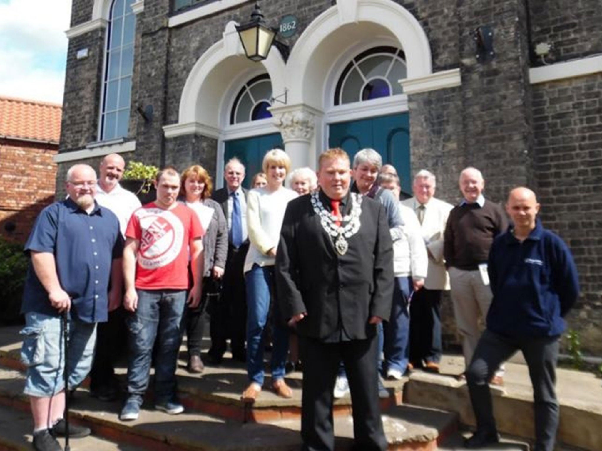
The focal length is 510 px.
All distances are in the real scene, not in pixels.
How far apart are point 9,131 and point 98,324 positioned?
12177 millimetres

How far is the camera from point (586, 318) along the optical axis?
5.32 metres

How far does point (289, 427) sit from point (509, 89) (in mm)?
4324

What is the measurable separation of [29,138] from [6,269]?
21.3ft

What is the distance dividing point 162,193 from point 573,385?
374 centimetres

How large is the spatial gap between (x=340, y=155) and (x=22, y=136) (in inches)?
519

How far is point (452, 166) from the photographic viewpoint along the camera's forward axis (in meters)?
5.88

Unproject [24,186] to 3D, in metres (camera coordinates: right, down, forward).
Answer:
(-7.26, -1.02, 13.29)

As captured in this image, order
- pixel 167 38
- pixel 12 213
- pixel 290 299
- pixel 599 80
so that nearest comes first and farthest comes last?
pixel 290 299, pixel 599 80, pixel 167 38, pixel 12 213

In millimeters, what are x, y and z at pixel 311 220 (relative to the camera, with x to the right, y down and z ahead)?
(62, -28, 2914)

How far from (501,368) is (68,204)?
345cm

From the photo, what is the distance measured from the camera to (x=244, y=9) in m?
7.96

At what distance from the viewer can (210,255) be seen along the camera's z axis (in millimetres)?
4258

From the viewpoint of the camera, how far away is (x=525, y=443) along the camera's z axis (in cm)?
349

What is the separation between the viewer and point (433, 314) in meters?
4.55

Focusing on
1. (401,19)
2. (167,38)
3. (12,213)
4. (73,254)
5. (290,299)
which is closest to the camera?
(290,299)

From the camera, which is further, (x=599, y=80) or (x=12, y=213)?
(x=12, y=213)

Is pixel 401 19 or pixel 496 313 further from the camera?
pixel 401 19

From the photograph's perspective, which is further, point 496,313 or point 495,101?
point 495,101

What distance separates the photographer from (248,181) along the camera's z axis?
8.18 meters

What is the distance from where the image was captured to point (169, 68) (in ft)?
28.7

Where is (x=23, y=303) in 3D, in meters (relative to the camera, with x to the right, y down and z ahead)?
(-1.79, 0.50, 3.27)

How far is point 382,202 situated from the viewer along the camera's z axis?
379 centimetres
